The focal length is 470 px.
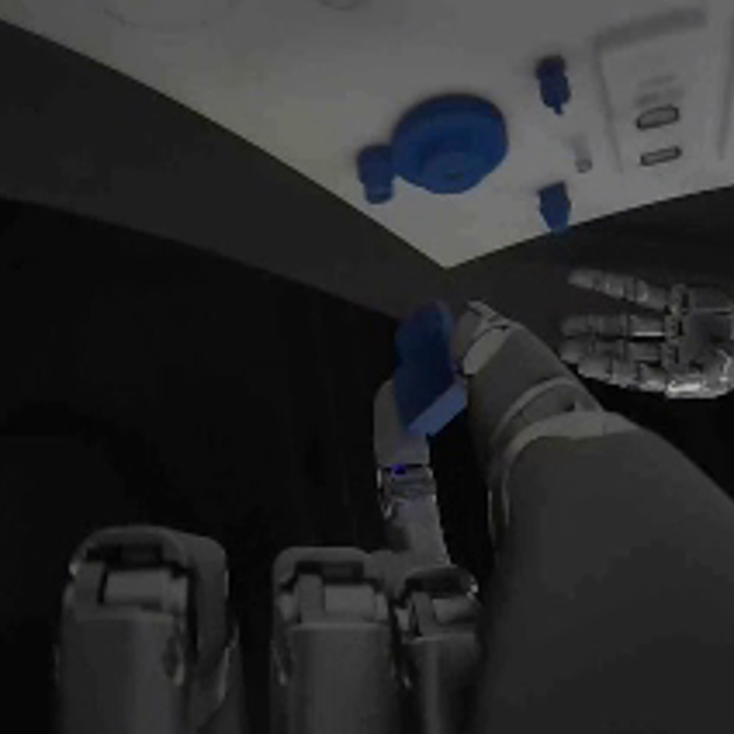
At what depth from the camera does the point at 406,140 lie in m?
0.23

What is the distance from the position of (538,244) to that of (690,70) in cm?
21.2

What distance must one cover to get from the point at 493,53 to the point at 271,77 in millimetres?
96

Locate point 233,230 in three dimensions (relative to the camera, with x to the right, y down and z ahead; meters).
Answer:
(-0.092, -0.075, 0.319)

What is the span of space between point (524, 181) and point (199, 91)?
19.7cm

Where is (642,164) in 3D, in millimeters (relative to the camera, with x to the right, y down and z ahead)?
(161, -110, 250)

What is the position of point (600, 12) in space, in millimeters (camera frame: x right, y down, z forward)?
(86, -126, 164)

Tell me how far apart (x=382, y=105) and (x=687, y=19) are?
14.2 centimetres

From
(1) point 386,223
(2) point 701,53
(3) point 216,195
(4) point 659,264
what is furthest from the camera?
(4) point 659,264

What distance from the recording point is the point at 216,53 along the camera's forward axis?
0.18 m

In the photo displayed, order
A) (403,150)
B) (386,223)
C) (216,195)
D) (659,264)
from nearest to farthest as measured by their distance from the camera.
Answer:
(403,150) < (216,195) < (386,223) < (659,264)

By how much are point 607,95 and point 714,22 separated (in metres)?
0.06

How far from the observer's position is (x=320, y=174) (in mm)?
272

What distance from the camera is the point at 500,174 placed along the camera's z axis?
0.28 meters

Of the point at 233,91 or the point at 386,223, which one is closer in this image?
the point at 233,91

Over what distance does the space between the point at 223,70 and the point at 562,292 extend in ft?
1.38

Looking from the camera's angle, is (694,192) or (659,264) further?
(659,264)

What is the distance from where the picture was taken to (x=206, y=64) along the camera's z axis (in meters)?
0.19

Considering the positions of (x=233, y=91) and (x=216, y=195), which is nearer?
(x=233, y=91)

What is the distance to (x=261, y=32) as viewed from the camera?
17.7cm

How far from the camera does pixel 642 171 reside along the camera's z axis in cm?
26.9

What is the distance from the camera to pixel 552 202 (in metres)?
0.29

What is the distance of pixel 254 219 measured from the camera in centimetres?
31.1
